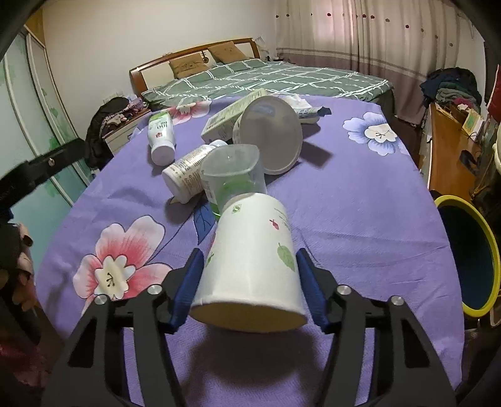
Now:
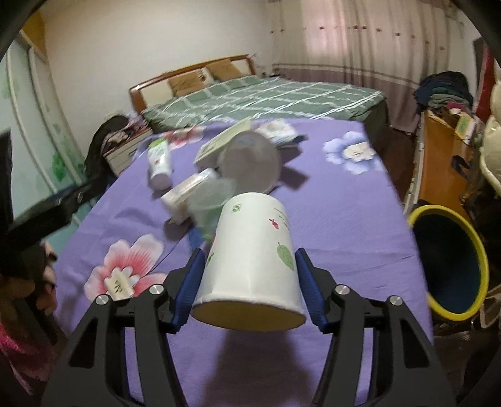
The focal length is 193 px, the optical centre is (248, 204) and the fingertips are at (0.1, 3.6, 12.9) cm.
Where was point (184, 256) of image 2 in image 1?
[188, 244]
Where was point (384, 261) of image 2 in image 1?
[421, 251]
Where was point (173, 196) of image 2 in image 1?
[177, 170]
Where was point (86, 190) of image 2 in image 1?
[58, 153]
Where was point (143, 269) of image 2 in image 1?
[140, 259]
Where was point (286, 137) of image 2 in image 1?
[308, 108]
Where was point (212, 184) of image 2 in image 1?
[228, 152]
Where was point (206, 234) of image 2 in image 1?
[217, 214]
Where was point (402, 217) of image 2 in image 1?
[432, 204]
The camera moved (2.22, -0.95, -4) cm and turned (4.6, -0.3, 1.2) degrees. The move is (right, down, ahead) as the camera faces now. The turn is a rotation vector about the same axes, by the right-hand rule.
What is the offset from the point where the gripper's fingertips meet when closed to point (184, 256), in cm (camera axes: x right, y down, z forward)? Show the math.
In image 1: (188, 244)
Lens distortion: small
Corrected for the turn = (188, 244) rotated by (-4.6, 0.3, -1.2) degrees = (189, 262)
Parallax in y = 262 - 256 = 6 px, too small to triangulate
Depth ~ 21.9 cm
Right of the camera ~ -7.8 cm
Down from the camera ~ 6.3 cm
From the fingertips = (right, down, depth) - fingertips = (-7.8, 6.3, 21.9) - (0.1, 3.6, 12.9) = (-7.9, 2.7, 9.0) cm
Between the fingers? no
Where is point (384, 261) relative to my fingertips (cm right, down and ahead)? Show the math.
In image 1: (421, 251)
Lens distortion: too large to triangulate
Depth ~ 16.1 cm
Right of the camera ~ 14.4 cm
Down from the camera ~ 6.0 cm
From the fingertips = (right, down, depth) - fingertips = (14.4, 6.0, 16.1) - (0.1, 3.6, 12.9) = (14.3, 2.4, 3.2) cm
Between the fingers? no
